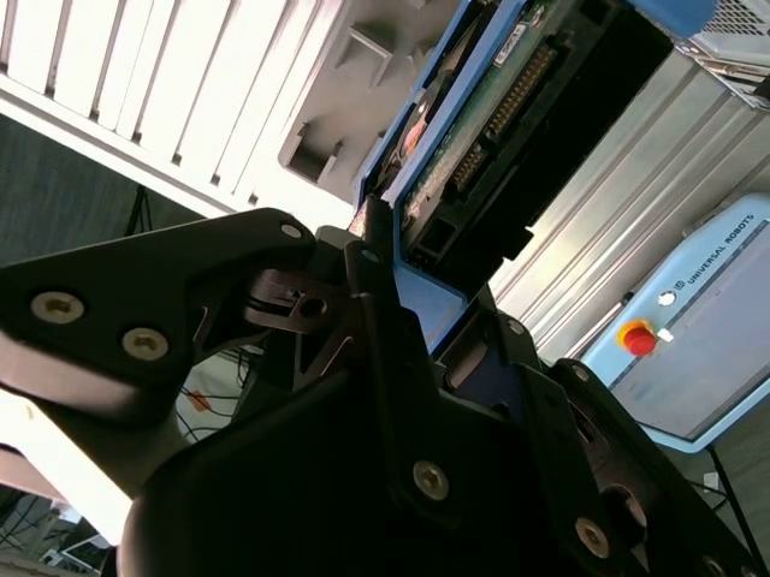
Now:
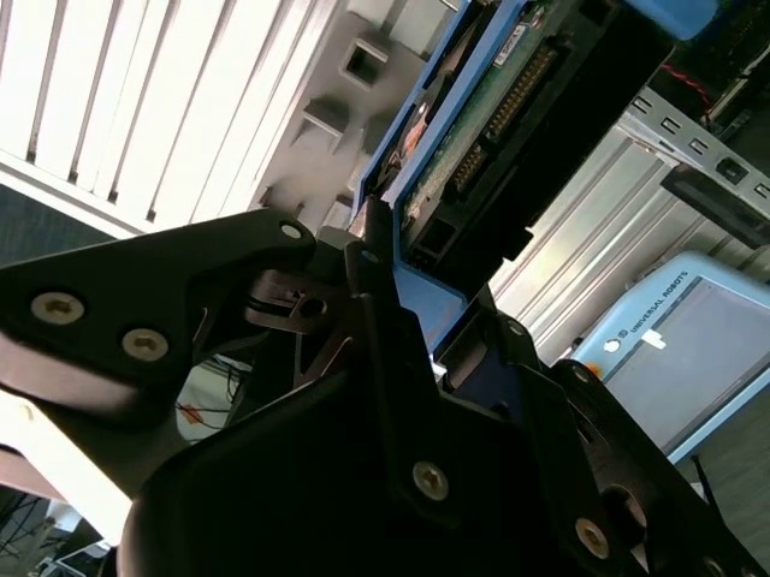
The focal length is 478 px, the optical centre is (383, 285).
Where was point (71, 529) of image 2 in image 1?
[76, 521]
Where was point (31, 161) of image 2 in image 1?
[50, 96]
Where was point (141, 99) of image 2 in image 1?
[169, 25]
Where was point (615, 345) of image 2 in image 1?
[670, 298]
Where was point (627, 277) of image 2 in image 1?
[683, 225]
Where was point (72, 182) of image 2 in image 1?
[94, 119]
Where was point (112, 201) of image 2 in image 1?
[136, 141]
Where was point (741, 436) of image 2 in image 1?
[758, 424]
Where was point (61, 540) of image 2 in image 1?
[66, 532]
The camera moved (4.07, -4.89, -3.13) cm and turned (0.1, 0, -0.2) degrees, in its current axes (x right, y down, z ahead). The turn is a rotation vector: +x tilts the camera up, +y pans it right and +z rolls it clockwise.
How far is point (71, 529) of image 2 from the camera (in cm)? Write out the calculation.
In image 1: (76, 521)
Lens distortion: small
With the camera's turn undone = (76, 521) rotated by (-0.1, 0, 0.2) degrees = (75, 521)
Parallax in y = 521 - 529 = -8 px, too small to triangulate
Depth by eye ≈ 197.0 cm
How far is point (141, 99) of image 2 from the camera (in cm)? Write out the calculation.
In image 1: (169, 25)
Lens distortion: small
With the camera's turn undone = (169, 25) rotated by (-0.1, 0, 0.2) degrees = (170, 25)
Parallax in y = 25 - 99 = -74 px
Pixels from centre = 25 - 285 = -260 px
Depth = (focal length * move down - pixels from centre * move ahead) / parallax = (478 * (-4.89) - (-260) * (-3.13)) / (-74) = (-2337.42 - 813.8) / (-74) = -3151.22 / (-74) = 42.6 cm
